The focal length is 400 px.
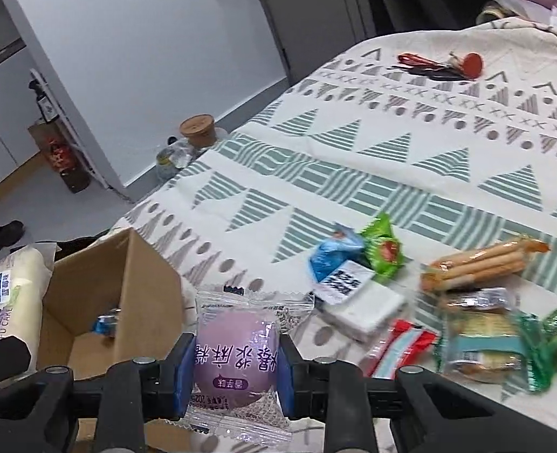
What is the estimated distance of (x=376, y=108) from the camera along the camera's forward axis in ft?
1.815

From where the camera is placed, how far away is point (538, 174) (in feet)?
1.179

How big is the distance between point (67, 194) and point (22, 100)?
2.867 feet

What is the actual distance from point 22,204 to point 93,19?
1243 millimetres

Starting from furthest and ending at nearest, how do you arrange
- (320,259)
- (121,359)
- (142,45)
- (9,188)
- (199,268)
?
(9,188) > (142,45) > (199,268) > (320,259) > (121,359)

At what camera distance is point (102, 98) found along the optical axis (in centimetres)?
130.5

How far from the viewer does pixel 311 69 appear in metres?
1.689

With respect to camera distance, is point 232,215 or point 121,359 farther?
point 232,215

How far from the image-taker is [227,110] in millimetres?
1680

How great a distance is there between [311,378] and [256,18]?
1786 mm

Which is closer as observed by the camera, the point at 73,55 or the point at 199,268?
the point at 199,268

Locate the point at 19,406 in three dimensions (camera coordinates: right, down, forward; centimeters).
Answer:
(-5.6, 4.0, 6.9)

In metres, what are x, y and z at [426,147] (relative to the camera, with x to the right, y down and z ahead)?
(0.177, -0.094, 0.453)

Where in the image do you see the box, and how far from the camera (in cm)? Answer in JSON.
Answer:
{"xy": [143, 284], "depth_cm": 31.0}

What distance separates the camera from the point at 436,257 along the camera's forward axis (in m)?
0.335

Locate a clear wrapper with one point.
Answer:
(238, 359)

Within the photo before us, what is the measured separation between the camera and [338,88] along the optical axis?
638 mm

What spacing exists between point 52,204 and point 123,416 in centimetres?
201.4

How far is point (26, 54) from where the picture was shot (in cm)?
196.2
